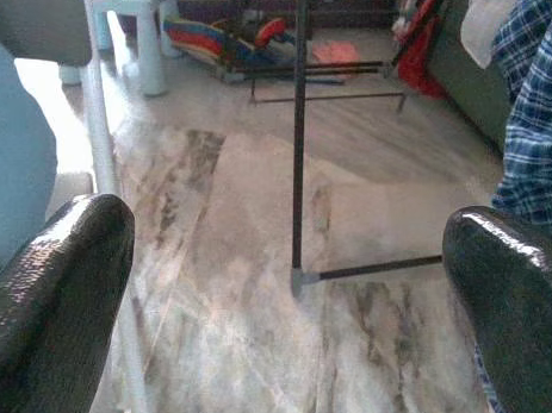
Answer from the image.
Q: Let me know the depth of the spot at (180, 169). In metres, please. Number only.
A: 1.208
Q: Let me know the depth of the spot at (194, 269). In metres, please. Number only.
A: 1.003
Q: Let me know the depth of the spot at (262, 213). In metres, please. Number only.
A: 1.134
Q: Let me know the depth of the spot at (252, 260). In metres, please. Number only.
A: 1.036
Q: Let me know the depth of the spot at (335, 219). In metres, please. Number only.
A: 1.144
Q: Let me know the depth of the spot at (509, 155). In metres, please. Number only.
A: 0.448
